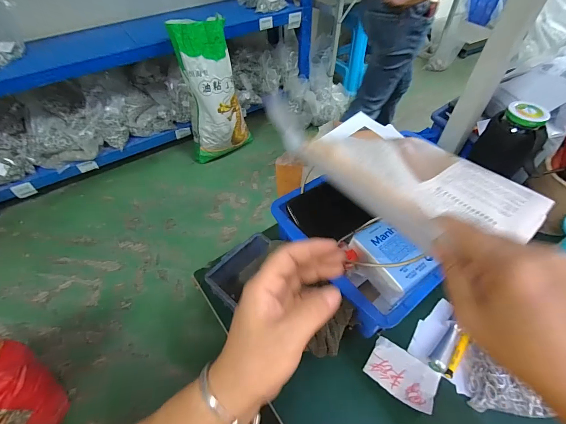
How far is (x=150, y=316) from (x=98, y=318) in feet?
0.679

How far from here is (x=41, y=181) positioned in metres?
1.453

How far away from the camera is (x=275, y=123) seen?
1.896 metres

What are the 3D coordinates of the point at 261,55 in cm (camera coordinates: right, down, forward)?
(-12.9, -95.3, 178.3)

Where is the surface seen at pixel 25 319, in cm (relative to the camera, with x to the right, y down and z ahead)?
(-108.6, 45.3, 124.1)

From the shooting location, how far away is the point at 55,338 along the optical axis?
110.9cm

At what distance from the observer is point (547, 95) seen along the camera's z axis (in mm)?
472

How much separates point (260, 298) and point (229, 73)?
1366 mm

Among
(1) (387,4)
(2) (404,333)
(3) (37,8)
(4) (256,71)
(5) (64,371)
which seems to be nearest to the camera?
(2) (404,333)

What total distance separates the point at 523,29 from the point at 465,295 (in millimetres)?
350

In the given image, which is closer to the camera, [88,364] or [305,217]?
[305,217]

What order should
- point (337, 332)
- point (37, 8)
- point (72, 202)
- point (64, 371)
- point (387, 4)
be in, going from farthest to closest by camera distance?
point (72, 202) > point (37, 8) > point (64, 371) > point (387, 4) > point (337, 332)

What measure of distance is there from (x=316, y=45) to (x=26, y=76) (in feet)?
4.791

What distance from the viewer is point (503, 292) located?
17.0 centimetres

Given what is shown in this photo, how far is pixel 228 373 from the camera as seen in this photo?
0.655ft

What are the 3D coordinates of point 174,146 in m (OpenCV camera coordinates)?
(-0.636, -0.382, 1.718)

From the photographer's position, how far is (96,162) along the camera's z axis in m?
1.527

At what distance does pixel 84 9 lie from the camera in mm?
1351

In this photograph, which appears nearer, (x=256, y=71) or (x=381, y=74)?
(x=381, y=74)

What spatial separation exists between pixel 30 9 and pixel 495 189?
5.559 feet

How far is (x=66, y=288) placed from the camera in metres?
1.255

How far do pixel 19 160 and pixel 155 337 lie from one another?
1.085 meters
